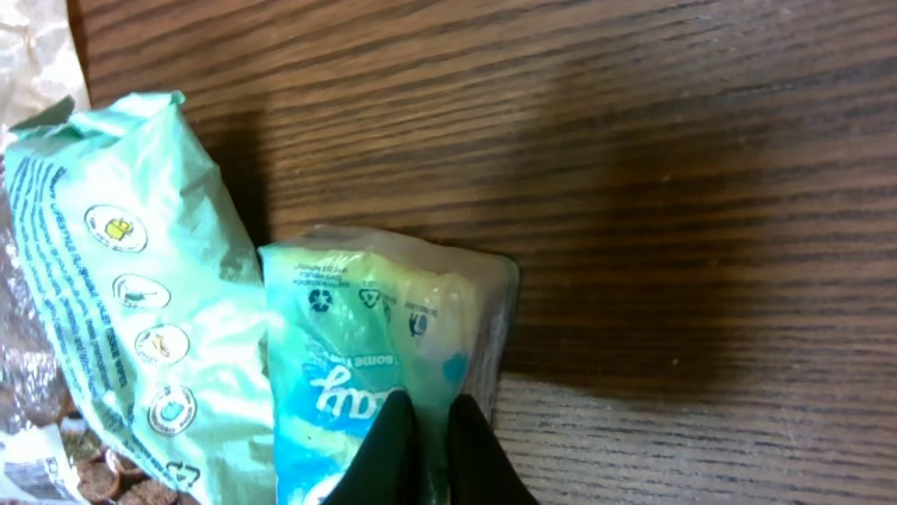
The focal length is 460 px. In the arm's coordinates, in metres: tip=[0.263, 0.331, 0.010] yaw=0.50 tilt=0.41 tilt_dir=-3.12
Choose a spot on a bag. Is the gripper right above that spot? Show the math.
Bag: pixel (390, 303)
Going straight down, the gripper lands at: (443, 417)
Gap right in the picture ≈ -0.007 m
Gap up in the picture ≈ 0.027 m
Picture right, in the arm's axes = (cos(yaw), sin(yaw)) = (cos(0.50), sin(0.50)) = (0.878, 0.479)
Picture up, in the arm's axes = (-sin(yaw), cos(yaw)) = (-0.479, 0.878)
Move = gap right · picture right + gap up · picture up = -0.007 · (0.878, 0.479) + 0.027 · (-0.479, 0.878) = (-0.019, 0.020) m
New position = tip + move = (0.263, 0.331) + (-0.019, 0.020) = (0.244, 0.351) m
Length of the move = √((-0.019)² + 0.020²) = 0.028 m
Lined up (within 0.02 m)? 0.028 ≥ 0.02, so no
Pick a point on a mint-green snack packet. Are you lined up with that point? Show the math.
Mint-green snack packet: pixel (138, 253)
Going straight down, the gripper lands at: (443, 417)
Gap right in the picture ≈ -0.070 m
Gap up in the picture ≈ 0.031 m
Picture right, in the arm's axes = (cos(yaw), sin(yaw)) = (cos(0.50), sin(0.50)) = (0.878, 0.479)
Picture up, in the arm's axes = (-sin(yaw), cos(yaw)) = (-0.479, 0.878)
Move = gap right · picture right + gap up · picture up = -0.070 · (0.878, 0.479) + 0.031 · (-0.479, 0.878) = (-0.076, -0.006) m
New position = tip + move = (0.263, 0.331) + (-0.076, -0.006) = (0.187, 0.325) m
Length of the move = √((-0.076)² + (-0.006)²) = 0.076 m
Lined up (within 0.02 m)? 0.076 ≥ 0.02, so no
